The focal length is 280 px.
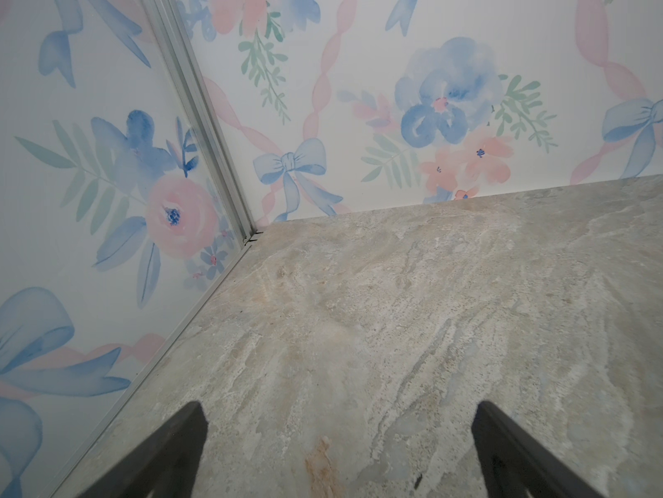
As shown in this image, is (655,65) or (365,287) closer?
(365,287)

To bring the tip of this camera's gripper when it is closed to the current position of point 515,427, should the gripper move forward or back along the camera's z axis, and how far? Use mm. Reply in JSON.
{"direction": "back", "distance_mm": 18}

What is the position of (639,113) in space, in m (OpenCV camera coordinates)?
(0.449, -0.184, 0.392)

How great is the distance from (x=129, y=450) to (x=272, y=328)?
5.54 inches

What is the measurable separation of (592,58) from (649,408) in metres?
0.433

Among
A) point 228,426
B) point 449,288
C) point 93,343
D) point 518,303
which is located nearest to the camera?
point 228,426

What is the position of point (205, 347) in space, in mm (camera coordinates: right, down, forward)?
(-134, 98, 303)

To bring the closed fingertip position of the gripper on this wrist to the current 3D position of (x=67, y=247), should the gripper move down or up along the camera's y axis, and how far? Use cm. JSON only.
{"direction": "up", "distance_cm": 5.5}

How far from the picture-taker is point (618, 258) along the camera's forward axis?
10.67 inches

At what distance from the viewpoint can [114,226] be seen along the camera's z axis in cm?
35.1

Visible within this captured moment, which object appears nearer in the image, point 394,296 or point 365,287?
point 394,296

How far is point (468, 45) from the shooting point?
39.8cm

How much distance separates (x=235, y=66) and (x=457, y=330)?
19.41 inches

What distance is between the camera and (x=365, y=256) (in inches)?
14.99

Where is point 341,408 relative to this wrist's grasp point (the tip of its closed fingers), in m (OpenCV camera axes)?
(0.005, 0.061, 0.117)

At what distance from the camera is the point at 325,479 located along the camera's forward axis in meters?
0.173

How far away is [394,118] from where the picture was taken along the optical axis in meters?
0.459

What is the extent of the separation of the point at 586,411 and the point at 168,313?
46.9 centimetres

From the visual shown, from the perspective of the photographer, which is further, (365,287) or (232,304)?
(232,304)

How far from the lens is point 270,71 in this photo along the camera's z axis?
0.463m

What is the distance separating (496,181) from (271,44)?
0.423m

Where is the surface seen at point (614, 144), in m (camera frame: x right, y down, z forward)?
(0.436, -0.150, 0.414)

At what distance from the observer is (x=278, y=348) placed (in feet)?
0.908

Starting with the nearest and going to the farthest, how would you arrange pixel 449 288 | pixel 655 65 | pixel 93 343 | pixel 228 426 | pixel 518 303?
pixel 228 426 → pixel 518 303 → pixel 449 288 → pixel 93 343 → pixel 655 65

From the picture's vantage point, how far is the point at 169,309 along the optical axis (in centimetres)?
41.6

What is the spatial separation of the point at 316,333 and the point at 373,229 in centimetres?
20.9

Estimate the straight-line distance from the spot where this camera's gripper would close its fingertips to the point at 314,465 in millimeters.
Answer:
121
